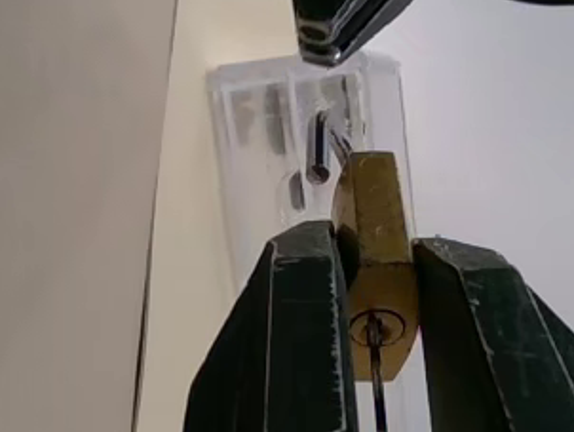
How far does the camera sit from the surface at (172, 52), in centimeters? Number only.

42.4

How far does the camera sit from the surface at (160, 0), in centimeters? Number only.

41.2

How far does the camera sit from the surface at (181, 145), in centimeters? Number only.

42.2

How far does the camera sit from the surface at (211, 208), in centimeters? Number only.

43.9

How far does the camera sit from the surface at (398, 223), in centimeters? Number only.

10.2

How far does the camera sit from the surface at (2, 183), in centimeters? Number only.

25.2

